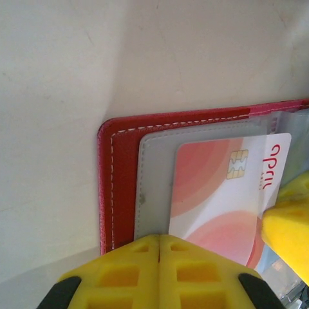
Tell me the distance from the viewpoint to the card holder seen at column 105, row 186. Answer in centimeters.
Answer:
7.4
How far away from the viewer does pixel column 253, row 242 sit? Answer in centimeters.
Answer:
13.1
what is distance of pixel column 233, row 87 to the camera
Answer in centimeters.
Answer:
8.9
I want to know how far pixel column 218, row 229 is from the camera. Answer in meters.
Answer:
0.112
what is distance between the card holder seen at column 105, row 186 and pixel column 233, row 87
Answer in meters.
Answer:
0.056
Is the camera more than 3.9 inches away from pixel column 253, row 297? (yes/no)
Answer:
no
